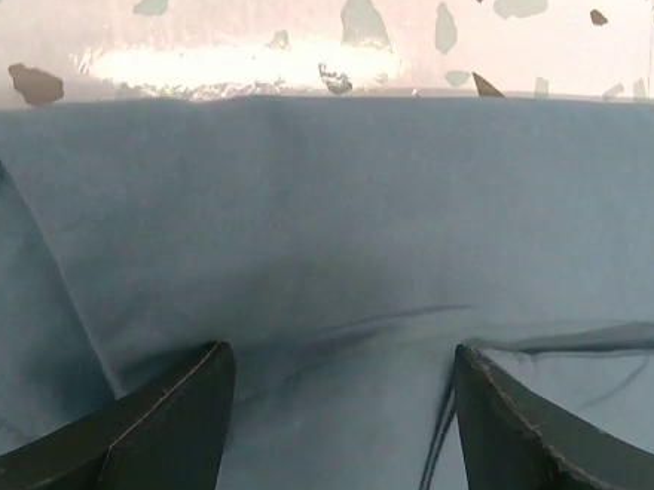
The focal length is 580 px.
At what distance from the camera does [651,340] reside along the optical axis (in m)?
0.217

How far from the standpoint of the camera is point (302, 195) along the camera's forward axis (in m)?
0.152

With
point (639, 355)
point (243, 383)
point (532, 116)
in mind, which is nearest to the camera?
point (243, 383)

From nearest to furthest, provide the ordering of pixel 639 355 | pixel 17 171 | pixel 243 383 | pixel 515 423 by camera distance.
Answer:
pixel 515 423, pixel 17 171, pixel 243 383, pixel 639 355

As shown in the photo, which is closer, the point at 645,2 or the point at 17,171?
the point at 17,171

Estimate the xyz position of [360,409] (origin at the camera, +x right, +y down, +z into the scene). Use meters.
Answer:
(0.010, 0.049, 0.172)

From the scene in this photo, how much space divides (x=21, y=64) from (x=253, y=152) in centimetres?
5.4

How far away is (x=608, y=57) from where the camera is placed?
19.6cm

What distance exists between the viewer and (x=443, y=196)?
6.70 inches

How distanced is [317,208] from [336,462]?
0.251 ft

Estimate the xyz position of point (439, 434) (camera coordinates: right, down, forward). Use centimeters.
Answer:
(3.6, 6.1, 18.2)

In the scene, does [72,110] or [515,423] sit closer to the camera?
[515,423]

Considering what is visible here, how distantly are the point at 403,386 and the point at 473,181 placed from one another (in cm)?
6.6

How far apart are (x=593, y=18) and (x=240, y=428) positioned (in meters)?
0.174

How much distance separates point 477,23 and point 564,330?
10.7cm

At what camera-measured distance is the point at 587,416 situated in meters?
0.196

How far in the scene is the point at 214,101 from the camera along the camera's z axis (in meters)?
0.142

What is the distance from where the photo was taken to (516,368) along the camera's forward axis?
18.2 cm

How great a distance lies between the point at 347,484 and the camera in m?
0.173

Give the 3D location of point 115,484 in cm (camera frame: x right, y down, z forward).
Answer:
(-2.9, 3.3, 8.1)

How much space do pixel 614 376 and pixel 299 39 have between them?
157mm

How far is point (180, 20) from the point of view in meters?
0.145
